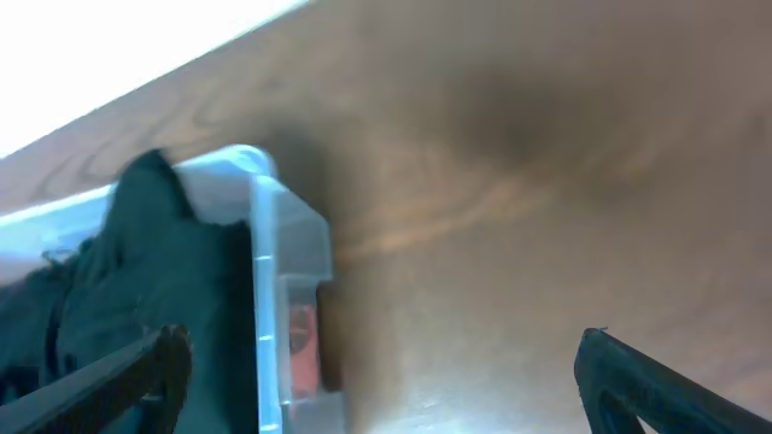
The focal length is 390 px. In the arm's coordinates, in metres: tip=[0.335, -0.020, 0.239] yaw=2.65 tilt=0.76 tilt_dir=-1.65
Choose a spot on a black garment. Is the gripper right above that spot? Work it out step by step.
Black garment: at (144, 277)
Where the gripper would land: (491, 329)
Offset right in the picture ≈ -0.221 m
Offset up in the picture ≈ 0.035 m
Picture right, in the arm's axes = (cos(yaw), sin(yaw)) = (cos(2.65), sin(2.65)) = (-0.882, 0.472)
Picture up, in the arm's axes = (-sin(yaw), cos(yaw)) = (-0.472, -0.882)
Move = offset right · picture right + offset up · picture up = -0.221 · (-0.882, 0.472) + 0.035 · (-0.472, -0.882) = (0.178, -0.135) m
Goal = tip + move = (0.335, -0.020) + (0.178, -0.135) = (0.513, -0.155) m
Length of the move = √(0.178² + (-0.135)²) = 0.223 m
Lined up (within 0.02 m)? 0.223 ≥ 0.02, so no
